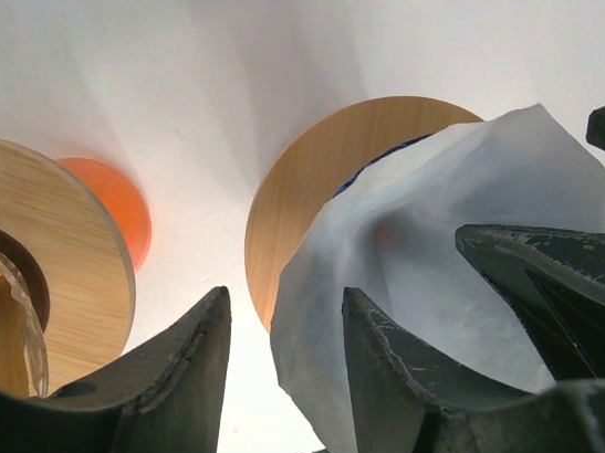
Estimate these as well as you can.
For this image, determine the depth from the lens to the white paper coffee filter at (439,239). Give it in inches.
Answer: It's about 6.5 inches away.
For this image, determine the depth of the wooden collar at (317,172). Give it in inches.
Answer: It's about 7.3 inches away.
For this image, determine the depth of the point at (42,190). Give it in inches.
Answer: It's about 6.6 inches away.
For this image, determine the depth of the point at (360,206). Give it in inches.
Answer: It's about 5.2 inches away.
